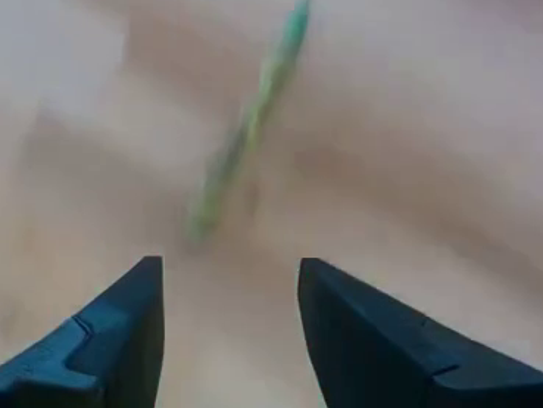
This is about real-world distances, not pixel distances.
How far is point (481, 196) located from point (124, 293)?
139mm

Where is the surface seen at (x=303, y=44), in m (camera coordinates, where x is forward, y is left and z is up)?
(0.174, -0.011, 0.056)

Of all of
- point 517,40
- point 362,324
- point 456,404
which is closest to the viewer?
point 456,404

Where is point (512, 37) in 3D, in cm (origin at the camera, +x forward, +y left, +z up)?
(17.1, -7.8, 5.5)

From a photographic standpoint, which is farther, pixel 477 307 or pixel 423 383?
pixel 477 307

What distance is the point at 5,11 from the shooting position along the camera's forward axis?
0.581ft

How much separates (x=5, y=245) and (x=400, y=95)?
168 millimetres

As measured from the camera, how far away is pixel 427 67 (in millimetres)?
174

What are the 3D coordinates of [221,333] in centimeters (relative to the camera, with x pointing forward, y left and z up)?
(19.1, 2.0, -5.2)

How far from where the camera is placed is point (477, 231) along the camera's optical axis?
181mm

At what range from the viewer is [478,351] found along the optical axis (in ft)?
0.235

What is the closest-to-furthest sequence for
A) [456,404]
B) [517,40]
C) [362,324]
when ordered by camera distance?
[456,404] → [362,324] → [517,40]

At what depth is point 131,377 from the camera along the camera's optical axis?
0.222 ft

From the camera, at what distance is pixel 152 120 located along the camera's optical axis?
18.0 cm

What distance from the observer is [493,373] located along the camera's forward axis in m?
0.065

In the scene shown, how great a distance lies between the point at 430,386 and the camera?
64 millimetres

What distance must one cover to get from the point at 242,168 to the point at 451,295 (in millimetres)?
88

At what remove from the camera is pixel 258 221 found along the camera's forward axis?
18.4cm

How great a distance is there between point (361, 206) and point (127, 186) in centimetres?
8.9

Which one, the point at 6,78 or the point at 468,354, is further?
the point at 6,78

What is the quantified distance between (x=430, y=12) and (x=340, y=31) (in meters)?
0.030

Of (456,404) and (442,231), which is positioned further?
(442,231)
